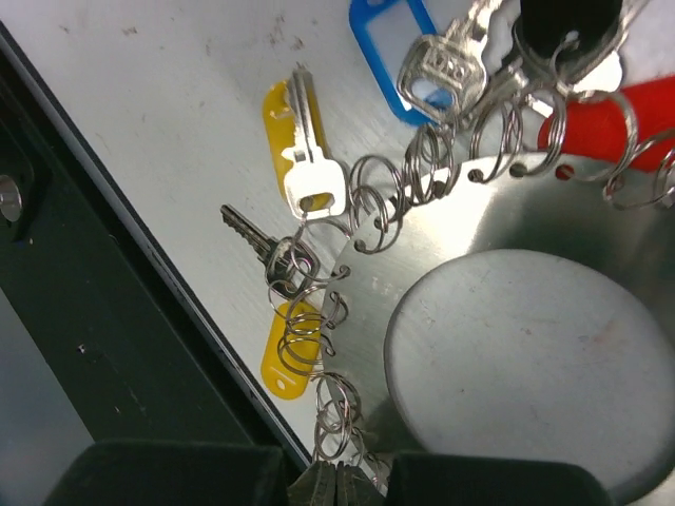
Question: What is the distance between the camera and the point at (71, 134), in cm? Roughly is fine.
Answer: approx. 21 centimetres

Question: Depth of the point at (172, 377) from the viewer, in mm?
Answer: approx. 223 millimetres

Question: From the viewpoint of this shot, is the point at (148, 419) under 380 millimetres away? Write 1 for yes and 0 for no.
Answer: 1

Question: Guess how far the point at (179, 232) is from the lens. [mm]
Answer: approx. 193 millimetres

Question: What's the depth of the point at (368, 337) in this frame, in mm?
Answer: approx. 150 millimetres

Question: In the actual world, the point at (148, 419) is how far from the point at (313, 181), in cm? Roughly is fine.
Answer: approx. 19 centimetres

